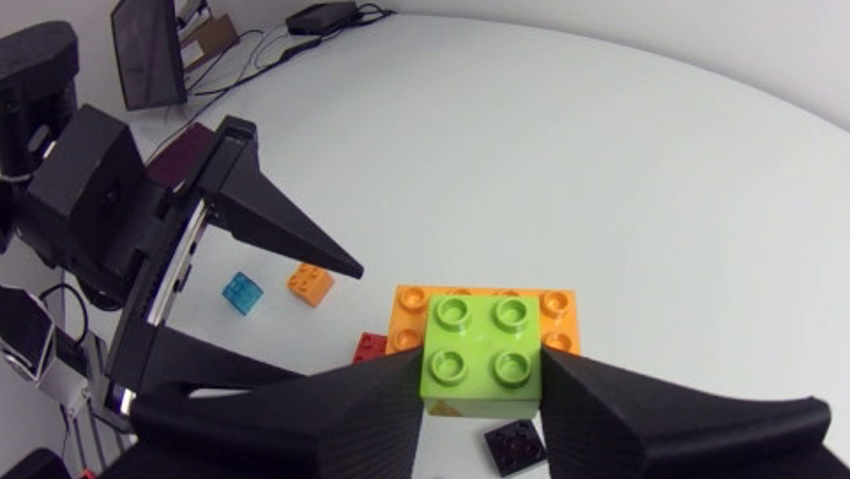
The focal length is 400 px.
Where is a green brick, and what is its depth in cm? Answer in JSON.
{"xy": [479, 379], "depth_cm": 10.3}
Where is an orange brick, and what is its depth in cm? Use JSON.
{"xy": [555, 299], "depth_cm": 13.0}
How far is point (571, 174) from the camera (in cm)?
39.8
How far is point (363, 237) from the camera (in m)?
0.38
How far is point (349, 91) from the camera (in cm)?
60.9
